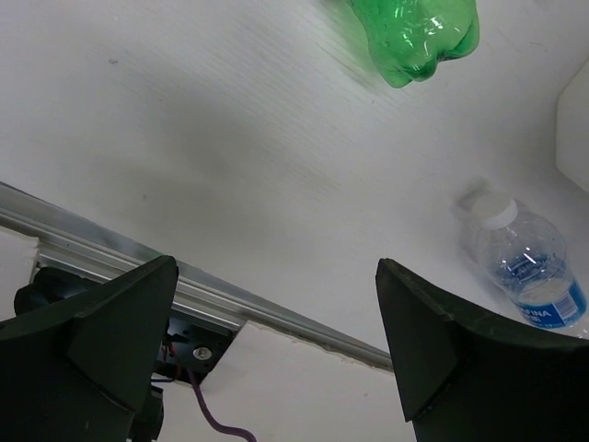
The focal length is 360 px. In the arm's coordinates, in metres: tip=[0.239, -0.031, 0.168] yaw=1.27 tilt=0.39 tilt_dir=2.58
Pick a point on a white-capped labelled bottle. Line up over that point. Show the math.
White-capped labelled bottle: pixel (527, 274)
Spot straight below the gripper: (261, 147)
Error right in the picture: about 0.231 m
Error up in the picture: about -0.110 m
Picture right, in the arm's axes = (cos(yaw), sin(yaw)) = (cos(1.27), sin(1.27)) = (0.296, 0.955)
Picture up, in the arm's axes = (-sin(yaw), cos(yaw)) = (-0.955, 0.296)
Move = error right * picture right + error up * picture up = 0.231 * (0.296, 0.955) + (-0.110) * (-0.955, 0.296) = (0.173, 0.188) m
Goal = tip + move = (0.239, -0.031) + (0.173, 0.188) = (0.412, 0.157) m
Distance to move = sqrt(0.173^2 + 0.188^2) = 0.255 m
Lined up to begin with (within 0.02 m)? 0.255 >= 0.02, so no
